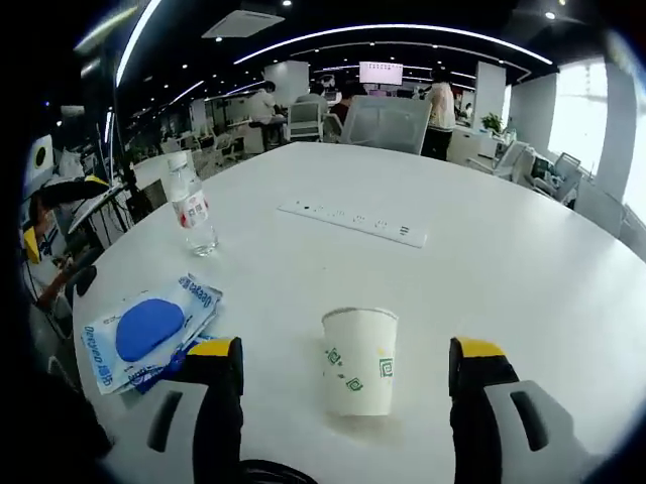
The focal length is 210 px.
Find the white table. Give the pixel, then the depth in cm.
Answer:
[505, 262], 29.8 cm

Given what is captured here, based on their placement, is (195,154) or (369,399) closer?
(369,399)

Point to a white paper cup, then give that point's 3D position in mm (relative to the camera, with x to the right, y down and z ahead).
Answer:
(359,361), at (14, 82, 136)

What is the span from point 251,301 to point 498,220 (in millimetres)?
533

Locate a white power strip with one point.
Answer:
[353,222]

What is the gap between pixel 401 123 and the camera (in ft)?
2.771

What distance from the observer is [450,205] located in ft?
1.481

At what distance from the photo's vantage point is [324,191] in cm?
50.1

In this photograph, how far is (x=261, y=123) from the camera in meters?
2.949

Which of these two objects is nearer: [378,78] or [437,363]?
[437,363]

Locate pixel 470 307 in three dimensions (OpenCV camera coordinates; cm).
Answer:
(17.1, 8.0, 23.6)

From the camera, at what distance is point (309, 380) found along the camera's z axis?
0.177 metres

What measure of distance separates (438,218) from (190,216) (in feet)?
1.488

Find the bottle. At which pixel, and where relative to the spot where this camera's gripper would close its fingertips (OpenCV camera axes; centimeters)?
(192, 212), offset (-24.0, -10.8, 14.2)

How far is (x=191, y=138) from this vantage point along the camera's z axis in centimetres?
341.4

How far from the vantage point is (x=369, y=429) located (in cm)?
13.7

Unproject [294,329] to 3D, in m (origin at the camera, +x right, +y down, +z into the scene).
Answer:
(-0.052, 0.093, 0.224)

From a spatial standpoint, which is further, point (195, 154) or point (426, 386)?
point (195, 154)

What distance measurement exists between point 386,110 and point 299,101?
1.953 meters

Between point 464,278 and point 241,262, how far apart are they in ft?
1.115

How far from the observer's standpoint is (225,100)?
11.889ft
